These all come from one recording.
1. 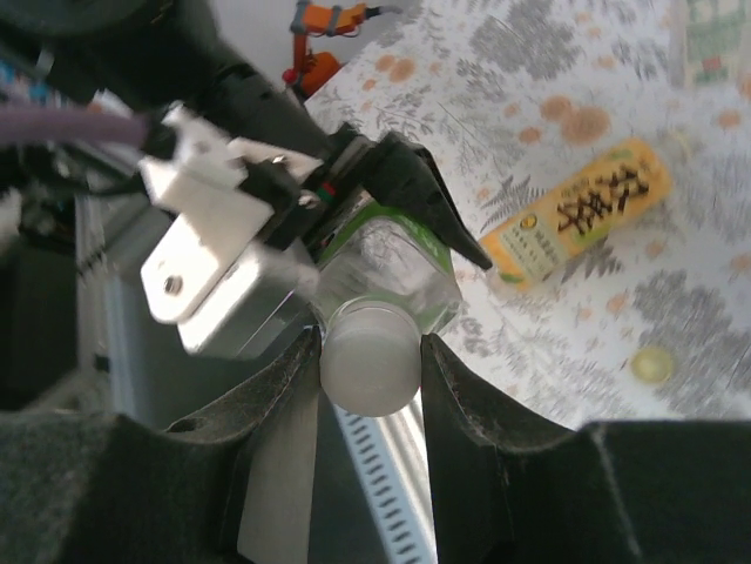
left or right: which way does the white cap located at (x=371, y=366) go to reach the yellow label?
Right
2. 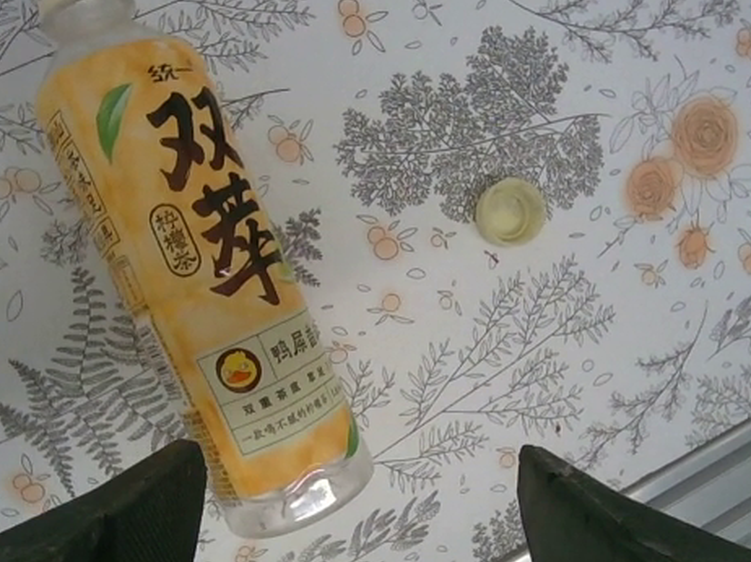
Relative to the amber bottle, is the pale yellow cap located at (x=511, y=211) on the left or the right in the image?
Right
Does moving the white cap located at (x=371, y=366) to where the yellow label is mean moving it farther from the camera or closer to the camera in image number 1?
Farther
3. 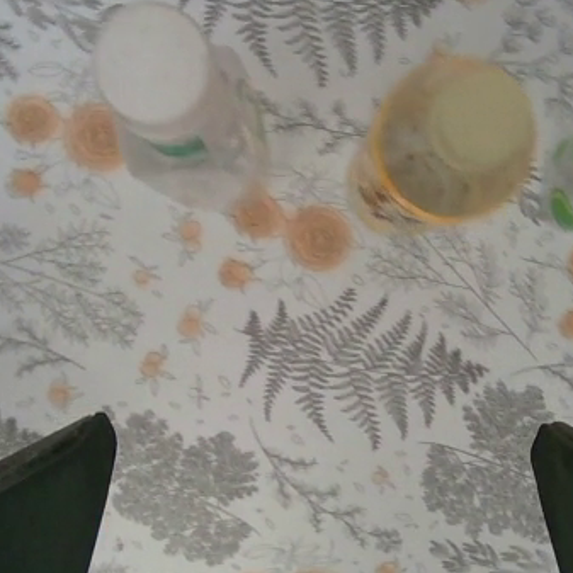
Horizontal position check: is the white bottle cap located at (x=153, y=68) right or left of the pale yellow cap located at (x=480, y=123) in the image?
Left
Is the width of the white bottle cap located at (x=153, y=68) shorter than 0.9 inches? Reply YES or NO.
NO
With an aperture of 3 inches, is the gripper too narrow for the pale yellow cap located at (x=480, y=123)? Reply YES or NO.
NO
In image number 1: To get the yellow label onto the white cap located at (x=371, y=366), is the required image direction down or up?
Down
